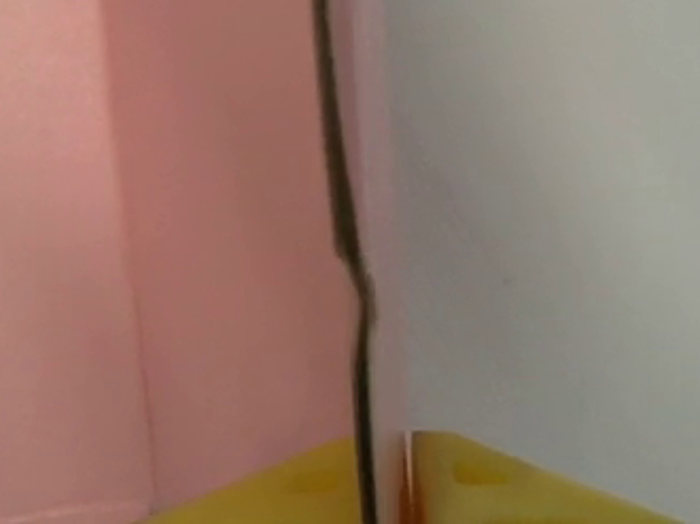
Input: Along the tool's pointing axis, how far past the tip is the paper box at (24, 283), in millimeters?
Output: 110 millimetres
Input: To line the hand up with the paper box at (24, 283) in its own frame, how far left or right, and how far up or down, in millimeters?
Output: left 95 millimetres, down 53 millimetres
